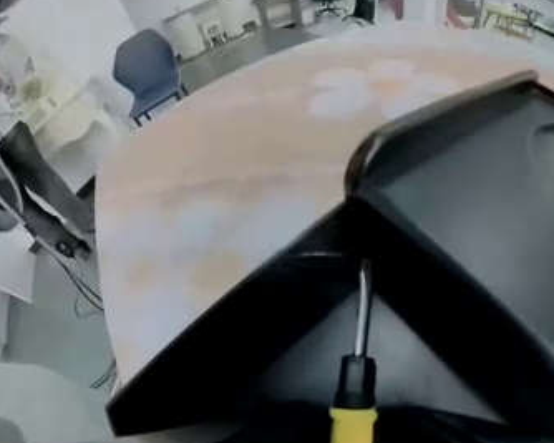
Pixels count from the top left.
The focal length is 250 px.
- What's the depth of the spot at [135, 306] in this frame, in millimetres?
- 185 mm or so.
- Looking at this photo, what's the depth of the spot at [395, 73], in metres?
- 0.301 m or so.
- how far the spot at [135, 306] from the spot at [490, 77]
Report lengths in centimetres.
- That's roughly 47.9 cm.
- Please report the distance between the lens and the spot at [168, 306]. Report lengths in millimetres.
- I'd say 173 mm.
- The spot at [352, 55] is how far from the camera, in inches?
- 14.7 in.
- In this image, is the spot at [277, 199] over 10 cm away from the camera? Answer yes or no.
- yes
